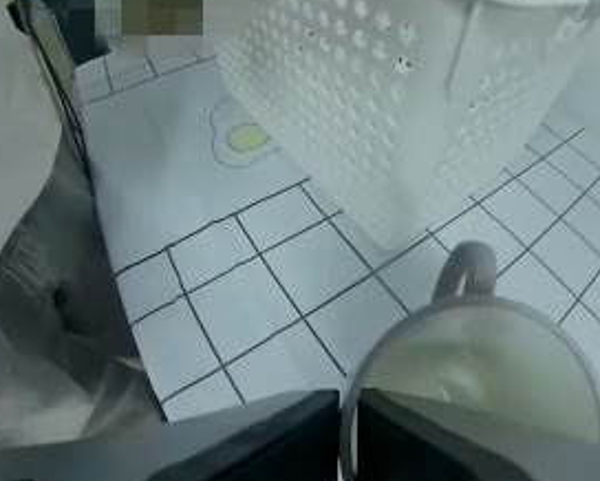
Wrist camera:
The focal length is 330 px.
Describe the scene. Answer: A gripper is at the rim of a light-coloured cup with a handle, over a white surface with a dark grid pattern. A white basket with holes in its sides stands on the surface, near a printed fried-egg-like shape. Grey fabric is visible along the left side.
Less than 420 millimetres from the camera: is that where the spot at 221,365 is? Answer: yes
Estimate the distance from the camera to the spot at 314,27. Don't use digits. Answer: one hundred seventy-seven millimetres
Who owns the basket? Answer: Can't tell from the photo.
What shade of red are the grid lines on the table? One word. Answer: Black
Let me know the depth of the basket at 411,56. Don't use digits. Answer: one hundred thirty millimetres
